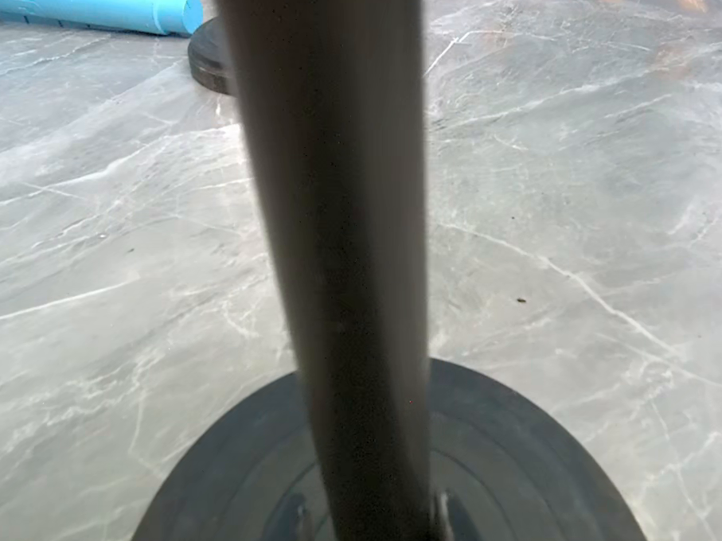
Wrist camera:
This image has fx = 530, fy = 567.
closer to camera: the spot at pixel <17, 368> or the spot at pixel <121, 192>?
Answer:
The spot at pixel <17, 368>.
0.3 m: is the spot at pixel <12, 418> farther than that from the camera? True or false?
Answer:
False.
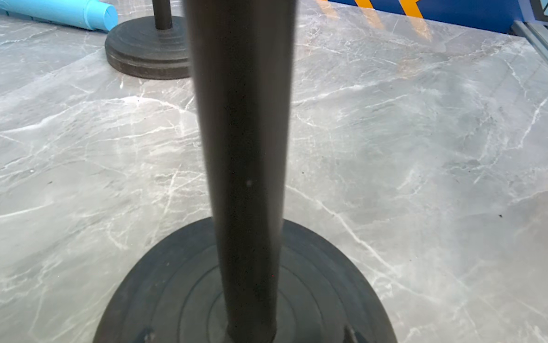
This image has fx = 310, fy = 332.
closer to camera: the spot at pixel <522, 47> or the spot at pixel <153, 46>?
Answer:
The spot at pixel <153, 46>.
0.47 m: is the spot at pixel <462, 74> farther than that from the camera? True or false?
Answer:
False.
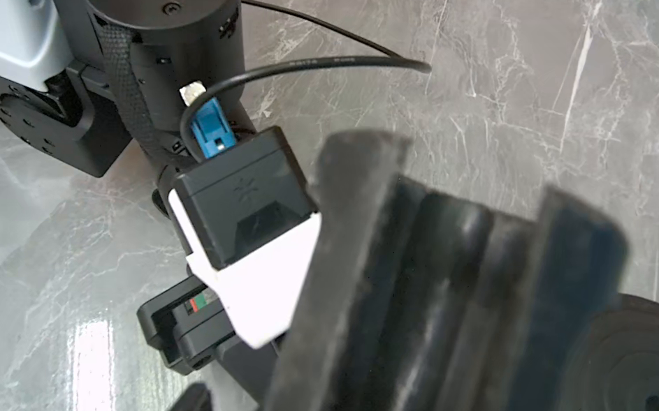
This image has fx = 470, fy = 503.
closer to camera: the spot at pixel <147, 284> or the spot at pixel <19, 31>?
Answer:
The spot at pixel <19, 31>.
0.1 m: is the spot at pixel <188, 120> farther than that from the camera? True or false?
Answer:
True.
